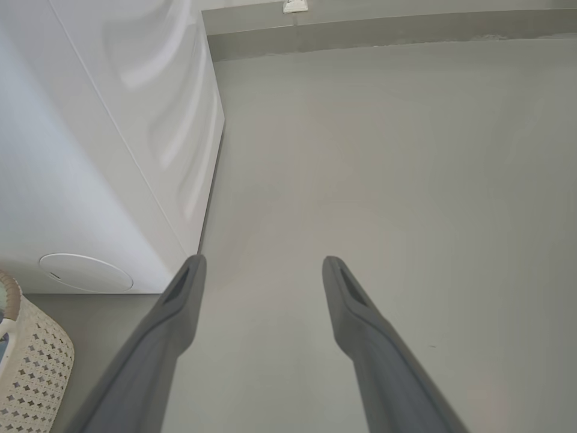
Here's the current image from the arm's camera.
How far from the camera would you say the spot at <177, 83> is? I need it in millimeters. Looks like 406 millimetres.
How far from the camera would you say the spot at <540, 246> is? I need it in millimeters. Looks like 476 millimetres.
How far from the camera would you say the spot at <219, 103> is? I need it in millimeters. Looks like 658 millimetres.
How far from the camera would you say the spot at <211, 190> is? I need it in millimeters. Looks like 565 millimetres.
